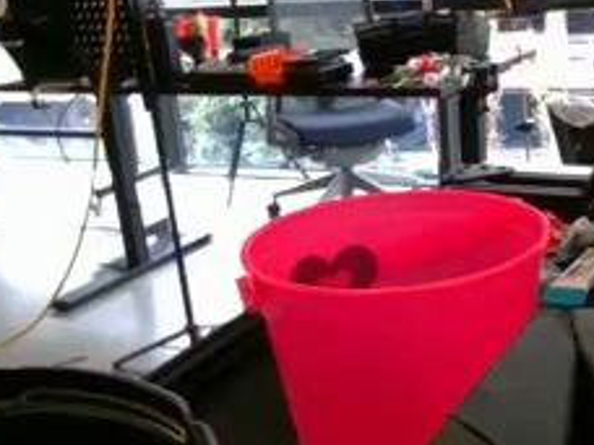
Distance from the spot at 89,243 to the spot at 293,71, in metres? Digits only.
1.65
The spot at 76,76 is further than the spot at 470,89 by how much, in metres? Digits only.
0.36
What depth would a depth sensor at the camera report for the spot at 105,316, in metres? Digits only.
2.92
Depth estimate for the spot at 89,243, please. Give it in metres. Digits only.
3.59
Give the depth of the spot at 293,71 relative to the camera. Give it in metres. Digits only.
2.23
